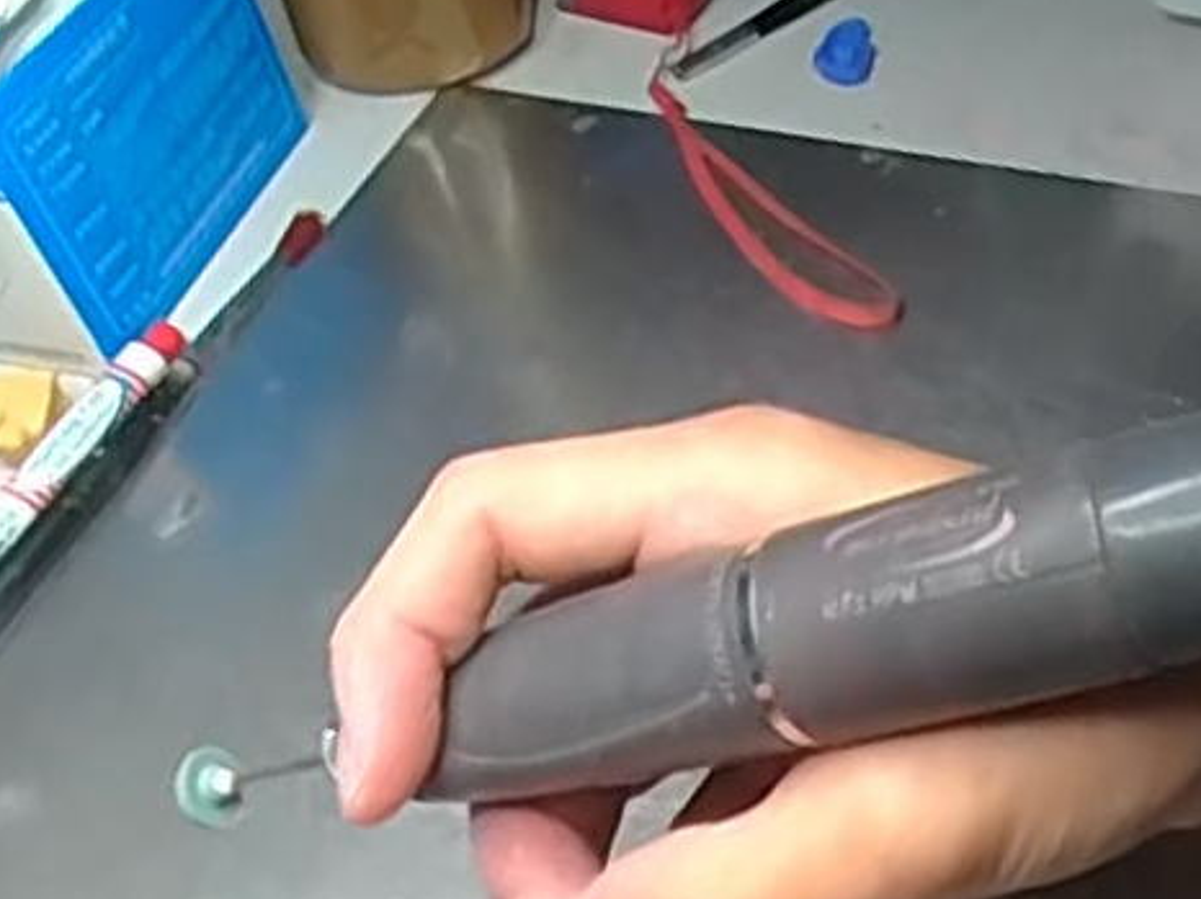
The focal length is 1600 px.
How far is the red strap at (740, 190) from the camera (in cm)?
41.1
